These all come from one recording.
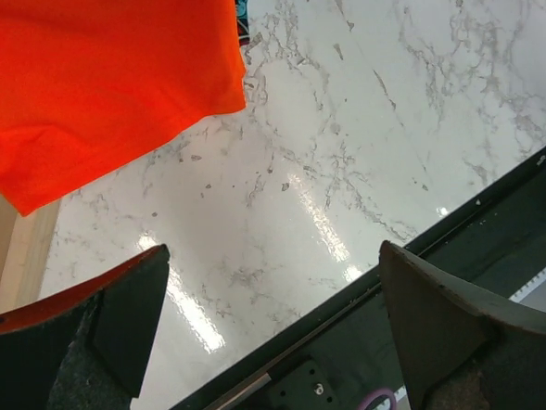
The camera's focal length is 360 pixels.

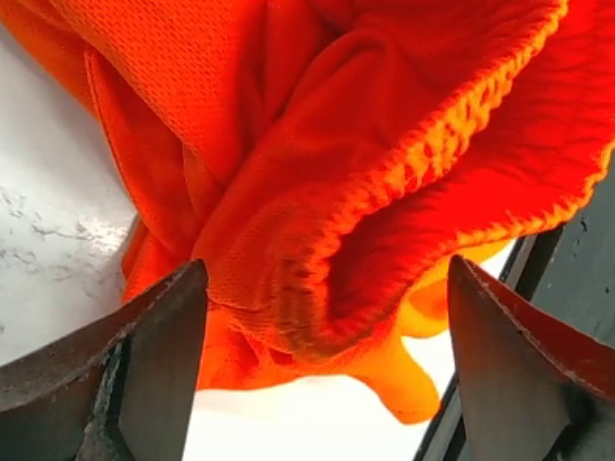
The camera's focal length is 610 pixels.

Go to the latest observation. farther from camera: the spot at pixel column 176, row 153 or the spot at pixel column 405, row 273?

the spot at pixel column 176, row 153

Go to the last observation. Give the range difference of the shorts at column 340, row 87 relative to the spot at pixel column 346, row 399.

-10.0 cm

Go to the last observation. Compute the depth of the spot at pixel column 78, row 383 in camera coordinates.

8.2 cm

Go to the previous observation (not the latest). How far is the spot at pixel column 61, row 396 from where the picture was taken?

7.6 cm

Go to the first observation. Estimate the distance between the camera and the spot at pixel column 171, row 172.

39.0 cm

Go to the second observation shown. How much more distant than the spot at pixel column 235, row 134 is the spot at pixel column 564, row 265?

13.9 cm

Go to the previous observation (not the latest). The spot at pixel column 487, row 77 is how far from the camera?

47.6 cm

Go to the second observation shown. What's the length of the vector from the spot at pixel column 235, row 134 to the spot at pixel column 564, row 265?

22.0 cm

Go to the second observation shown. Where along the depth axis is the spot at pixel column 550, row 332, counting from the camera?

9.6 cm

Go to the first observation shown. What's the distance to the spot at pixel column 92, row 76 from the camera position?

30.1 cm

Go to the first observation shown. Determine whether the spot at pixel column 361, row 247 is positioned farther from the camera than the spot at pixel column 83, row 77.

yes

